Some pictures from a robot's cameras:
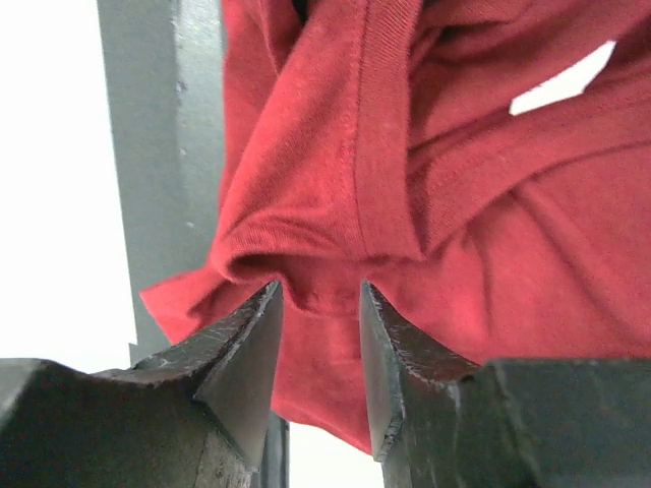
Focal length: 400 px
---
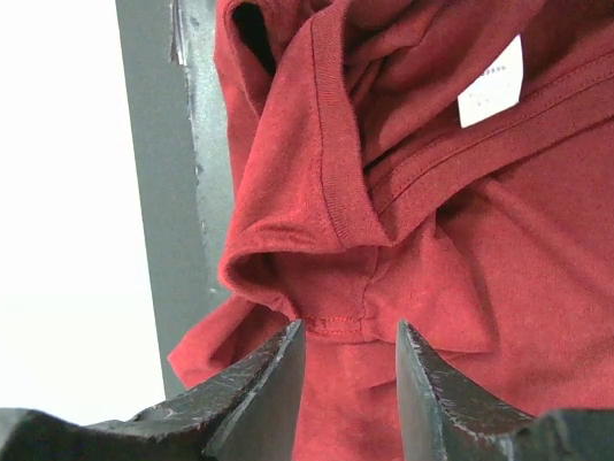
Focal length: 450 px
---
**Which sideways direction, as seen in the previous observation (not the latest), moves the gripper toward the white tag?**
right

